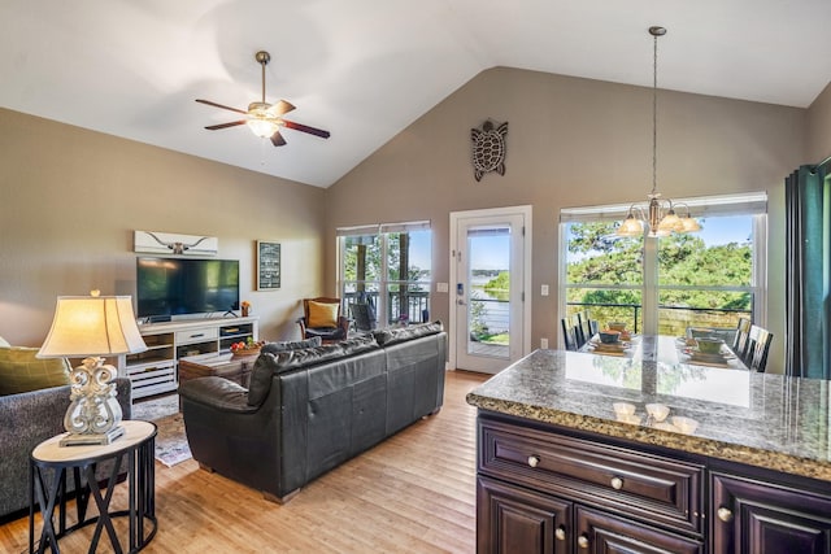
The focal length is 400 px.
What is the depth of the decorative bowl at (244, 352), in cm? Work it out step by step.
Edge pixels: (231, 351), (260, 349)
True size ~ 29.5 cm
Size in pixels = sqrt((260 - 231)**2 + (351 - 349)**2) = 29 px
Depth = focal length * true size / size in pixels = 400 * 29.5 / 29 = 406.9 cm
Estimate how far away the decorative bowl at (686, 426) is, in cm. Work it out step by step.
Edge pixels: (670, 419), (698, 427)
True size ~ 7.7 cm
Size in pixels = sqrt((698 - 670)**2 + (427 - 419)**2) = 29 px
Depth = focal length * true size / size in pixels = 400 * 7.7 / 29 = 106.2 cm
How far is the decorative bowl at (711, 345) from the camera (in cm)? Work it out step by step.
Edge pixels: (697, 343), (723, 343)
True size ~ 17.1 cm
Size in pixels = 723 - 697 = 26 px
Depth = focal length * true size / size in pixels = 400 * 17.1 / 26 = 263.1 cm
